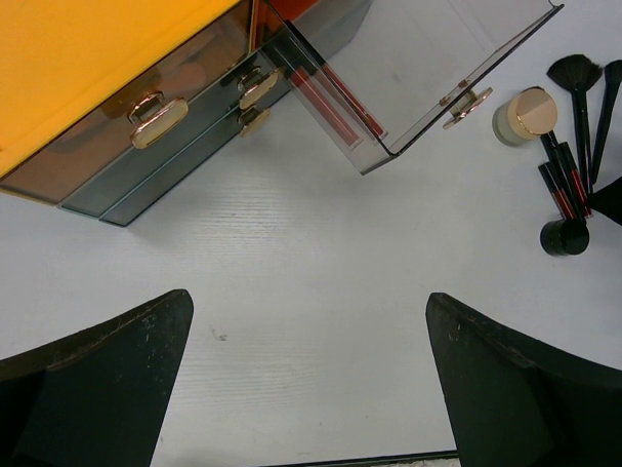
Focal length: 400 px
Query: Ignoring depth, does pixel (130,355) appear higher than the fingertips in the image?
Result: No.
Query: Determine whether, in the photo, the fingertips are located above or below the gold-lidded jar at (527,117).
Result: The fingertips appear below the gold-lidded jar at (527,117) in the photo.
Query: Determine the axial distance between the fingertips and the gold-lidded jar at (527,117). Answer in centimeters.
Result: Something like 33.0 cm.
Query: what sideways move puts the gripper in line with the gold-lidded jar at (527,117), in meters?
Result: That's 0.238 m to the right.
